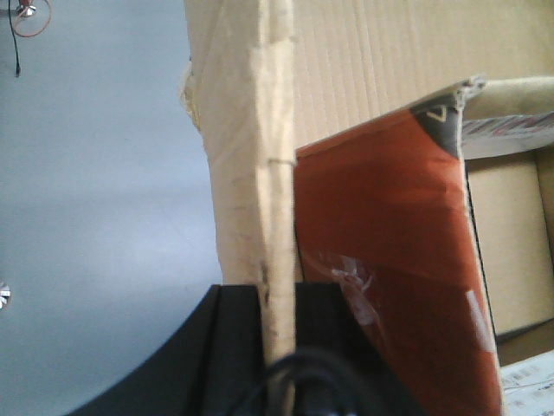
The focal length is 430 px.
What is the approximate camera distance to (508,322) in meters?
0.298

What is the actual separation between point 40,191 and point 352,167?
1035 millimetres

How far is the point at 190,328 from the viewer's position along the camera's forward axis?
3.57 inches

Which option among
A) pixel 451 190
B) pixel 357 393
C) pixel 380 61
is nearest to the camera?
pixel 357 393

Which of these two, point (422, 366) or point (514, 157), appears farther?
point (514, 157)

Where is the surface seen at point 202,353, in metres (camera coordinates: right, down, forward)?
(-0.012, 0.031, 0.082)

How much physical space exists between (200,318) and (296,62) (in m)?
0.222

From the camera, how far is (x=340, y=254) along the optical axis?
0.800 feet

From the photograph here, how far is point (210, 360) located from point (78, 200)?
3.491ft

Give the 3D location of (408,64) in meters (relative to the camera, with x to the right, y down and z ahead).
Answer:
(0.101, -0.089, 0.308)

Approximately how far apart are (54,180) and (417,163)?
1.063 metres

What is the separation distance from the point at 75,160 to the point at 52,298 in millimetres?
335

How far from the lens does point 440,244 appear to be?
0.530 feet

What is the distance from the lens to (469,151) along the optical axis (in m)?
0.256

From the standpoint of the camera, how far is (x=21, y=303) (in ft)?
3.378

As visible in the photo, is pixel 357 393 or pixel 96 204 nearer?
pixel 357 393

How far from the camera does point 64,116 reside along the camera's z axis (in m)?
1.065

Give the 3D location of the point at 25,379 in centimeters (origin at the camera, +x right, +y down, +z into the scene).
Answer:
(-57.4, 45.2, 102.1)

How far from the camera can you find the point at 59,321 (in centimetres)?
104.1

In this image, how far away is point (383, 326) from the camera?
0.223m

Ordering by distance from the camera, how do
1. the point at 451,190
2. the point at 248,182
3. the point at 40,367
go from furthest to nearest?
the point at 40,367 > the point at 451,190 > the point at 248,182

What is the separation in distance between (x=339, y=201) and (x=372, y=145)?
0.051m

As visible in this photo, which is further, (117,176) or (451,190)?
(117,176)
